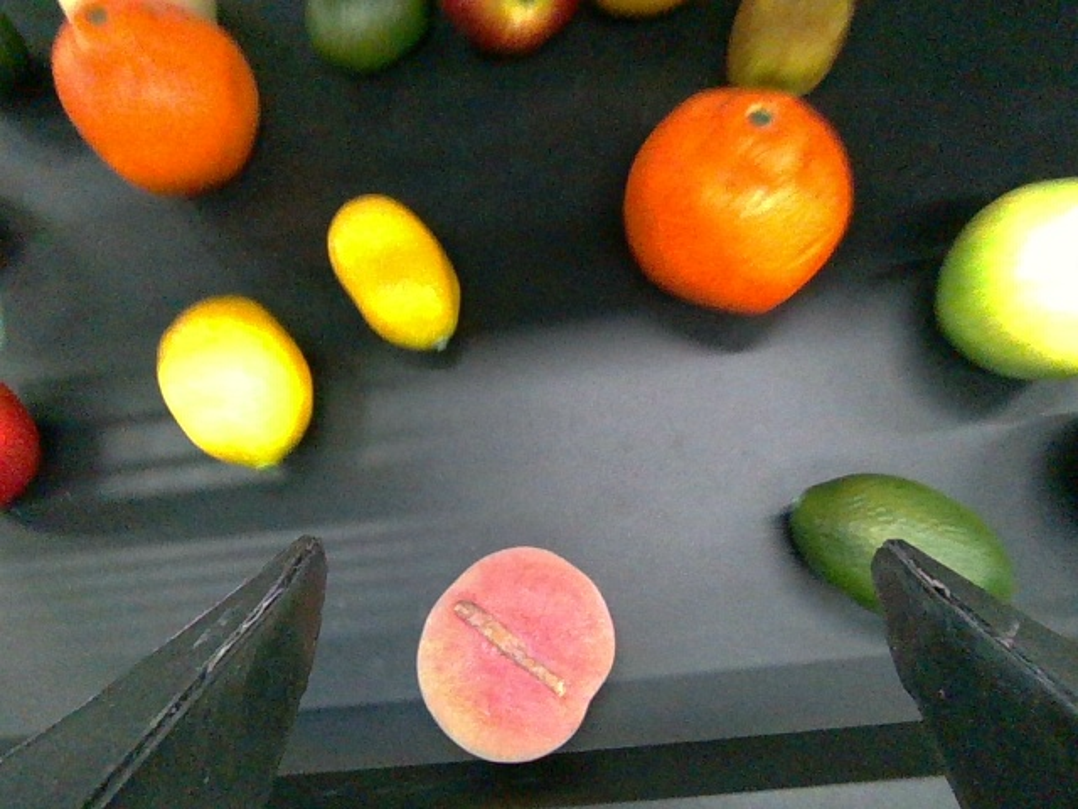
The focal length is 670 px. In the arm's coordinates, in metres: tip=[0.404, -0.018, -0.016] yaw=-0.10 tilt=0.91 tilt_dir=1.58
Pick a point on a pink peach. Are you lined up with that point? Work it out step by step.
Pink peach: at (514, 651)
Going straight down, the gripper lands at: (617, 635)
Gap right in the image ≈ -0.039 m
Gap up in the image ≈ -0.007 m
Image right, in the arm's axes = (cos(yaw), sin(yaw)) = (cos(-0.10), sin(-0.10)) = (0.995, -0.100)
Image up, in the arm's axes = (-sin(yaw), cos(yaw)) = (0.100, 0.995)
Move = gap right × image right + gap up × image up = -0.039 × (0.995, -0.100) + (-0.007) × (0.100, 0.995) = (-0.040, -0.003) m
New position = tip + move = (0.404, -0.018) + (-0.040, -0.003) = (0.364, -0.021) m
Length of the move = √((-0.040)² + (-0.003)²) = 0.040 m
Lined up (within 0.02 m)? 0.040 ≥ 0.02, so no
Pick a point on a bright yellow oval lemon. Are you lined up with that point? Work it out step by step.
Bright yellow oval lemon: at (233, 380)
Going straight down, the gripper lands at: (617, 635)
Gap right in the image ≈ -0.159 m
Gap up in the image ≈ 0.099 m
Image right, in the arm's axes = (cos(yaw), sin(yaw)) = (cos(-0.10), sin(-0.10)) = (0.995, -0.100)
Image up, in the arm's axes = (-sin(yaw), cos(yaw)) = (0.100, 0.995)
Move = gap right × image right + gap up × image up = -0.159 × (0.995, -0.100) + 0.099 × (0.100, 0.995) = (-0.148, 0.114) m
New position = tip + move = (0.404, -0.018) + (-0.148, 0.114) = (0.256, 0.096) m
Length of the move = √((-0.148)² + 0.114²) = 0.187 m
Lined up (within 0.02 m)? 0.187 ≥ 0.02, so no
